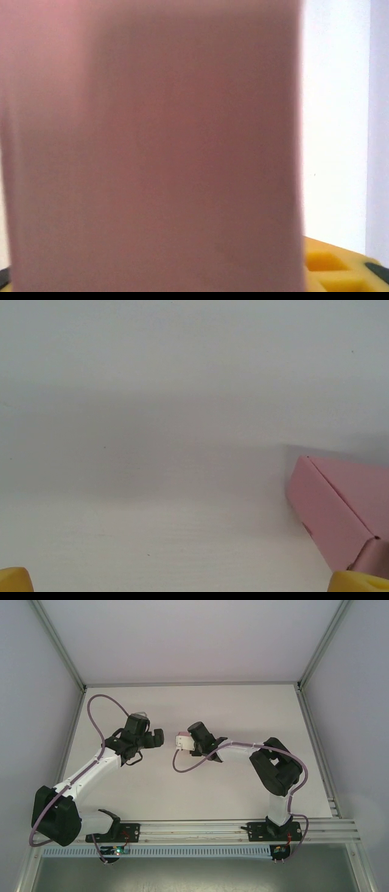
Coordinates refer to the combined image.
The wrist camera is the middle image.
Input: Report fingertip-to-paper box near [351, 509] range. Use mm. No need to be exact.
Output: That's about 122 mm.
